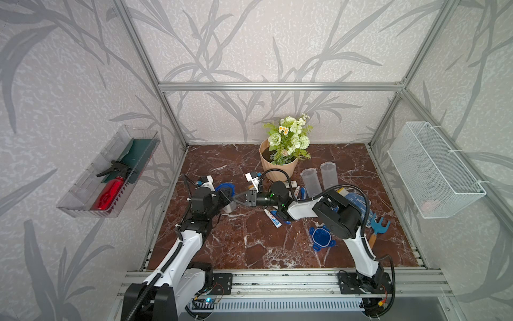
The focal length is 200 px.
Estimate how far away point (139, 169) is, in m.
0.672
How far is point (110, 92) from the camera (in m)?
0.704
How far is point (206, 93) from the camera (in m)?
1.009
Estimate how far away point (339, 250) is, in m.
0.834
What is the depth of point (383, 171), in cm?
116.1
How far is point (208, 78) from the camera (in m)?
0.952
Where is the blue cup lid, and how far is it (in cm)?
(321, 236), 86.5 cm
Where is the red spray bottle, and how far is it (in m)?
(107, 198), 0.590 m
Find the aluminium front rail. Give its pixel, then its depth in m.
(241, 285), 0.761 m
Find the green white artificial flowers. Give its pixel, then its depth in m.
(288, 142), 0.859 m
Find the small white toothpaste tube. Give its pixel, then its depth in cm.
(278, 225), 90.0 cm
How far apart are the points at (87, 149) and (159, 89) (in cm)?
45.7
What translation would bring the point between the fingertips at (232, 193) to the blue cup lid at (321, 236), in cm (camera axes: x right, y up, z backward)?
39.1, -19.5, -1.4
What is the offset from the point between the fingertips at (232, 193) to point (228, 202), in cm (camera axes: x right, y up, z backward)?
0.6, -2.0, 10.8
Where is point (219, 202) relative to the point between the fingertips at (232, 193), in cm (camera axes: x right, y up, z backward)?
-2.6, -1.6, 11.7
